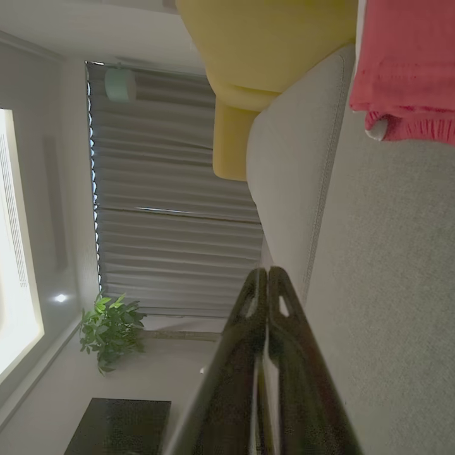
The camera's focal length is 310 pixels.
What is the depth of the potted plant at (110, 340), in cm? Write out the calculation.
Physical size: about 73.0 cm
Edges: (108, 371), (113, 302)
Apparent size = sqrt((113 - 108)^2 + (371 - 302)^2) = 69 px
Depth = focal length * physical size / apparent size = 310 * 73.0 / 69 = 328.0 cm
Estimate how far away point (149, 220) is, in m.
3.82
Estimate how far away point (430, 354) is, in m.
0.18
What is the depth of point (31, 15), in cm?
172.8
